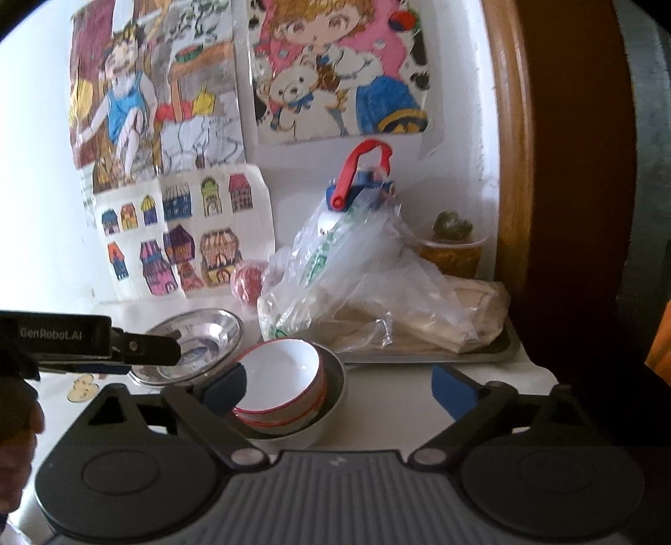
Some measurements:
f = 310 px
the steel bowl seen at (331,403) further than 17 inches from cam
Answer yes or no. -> no
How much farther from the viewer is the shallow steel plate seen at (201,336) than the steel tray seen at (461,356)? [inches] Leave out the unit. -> 3.9
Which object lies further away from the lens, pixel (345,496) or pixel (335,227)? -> pixel (335,227)
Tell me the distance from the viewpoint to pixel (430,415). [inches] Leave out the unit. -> 10.2
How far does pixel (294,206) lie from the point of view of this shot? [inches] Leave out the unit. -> 18.9
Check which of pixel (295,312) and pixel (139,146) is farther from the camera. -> pixel (139,146)
